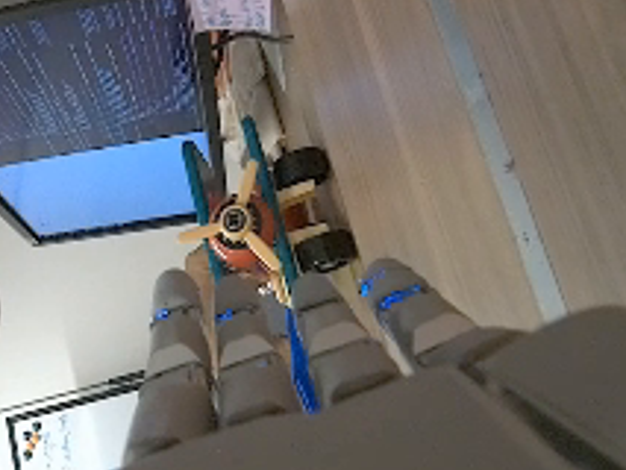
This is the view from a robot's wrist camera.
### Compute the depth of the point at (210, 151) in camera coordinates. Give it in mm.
About 855 mm.

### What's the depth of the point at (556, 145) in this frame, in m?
About 0.235 m.

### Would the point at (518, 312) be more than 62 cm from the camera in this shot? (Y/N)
N.

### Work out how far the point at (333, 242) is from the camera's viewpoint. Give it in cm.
About 71.5 cm.

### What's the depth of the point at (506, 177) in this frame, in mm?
About 272 mm.

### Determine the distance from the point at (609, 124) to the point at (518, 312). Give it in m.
About 0.101 m.

